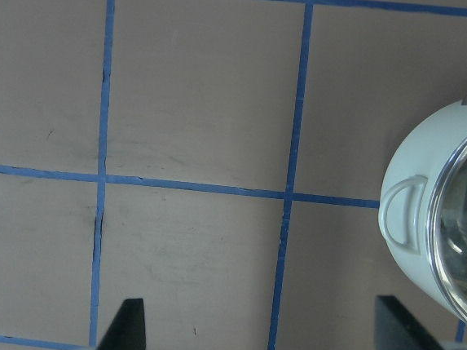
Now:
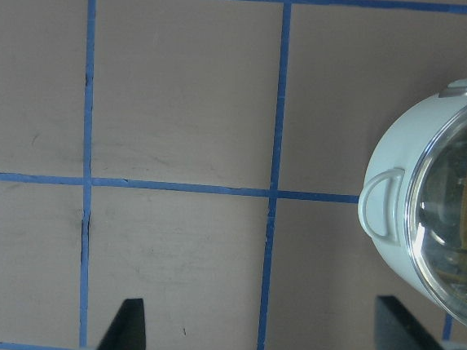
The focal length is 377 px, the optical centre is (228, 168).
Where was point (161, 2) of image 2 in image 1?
[181, 0]
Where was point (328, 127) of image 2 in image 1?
[347, 131]
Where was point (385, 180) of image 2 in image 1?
[407, 188]
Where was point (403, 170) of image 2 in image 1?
[426, 178]
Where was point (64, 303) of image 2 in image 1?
[75, 299]
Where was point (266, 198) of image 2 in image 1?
[282, 200]
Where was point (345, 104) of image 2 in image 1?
[364, 107]
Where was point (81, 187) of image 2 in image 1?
[95, 184]
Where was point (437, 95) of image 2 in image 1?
[460, 101]
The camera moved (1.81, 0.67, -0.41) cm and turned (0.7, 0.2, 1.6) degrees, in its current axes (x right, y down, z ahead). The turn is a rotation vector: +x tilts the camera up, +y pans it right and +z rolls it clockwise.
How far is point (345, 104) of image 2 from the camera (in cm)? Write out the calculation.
Same point in image 1: (364, 107)
Lens distortion: small
Corrected for the turn = (364, 107) rotated by (-0.7, -0.2, -1.6) degrees = (361, 108)
Shift in x = 361 − 345 = 16 px
Pixels from centre = 361 − 228 = 133 px
Depth = (focal length × move right − pixels from centre × move ahead) / shift = (377 × 1.81 − 133 × (-0.41)) / 16 = (682.37 − (-54.53)) / 16 = 736.9 / 16 = 46.1 cm
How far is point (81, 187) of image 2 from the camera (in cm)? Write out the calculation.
Same point in image 1: (95, 184)
Lens distortion: small
Corrected for the turn = (95, 184) rotated by (-0.7, -0.2, -1.6) degrees = (94, 192)
Shift in x = 94 − 81 = 13 px
Pixels from centre = 94 − 228 = -134 px
Depth = (focal length × move right − pixels from centre × move ahead) / shift = (377 × 1.81 − (-134) × (-0.41)) / 13 = (682.37 − 54.94) / 13 = 627.43 / 13 = 48.3 cm
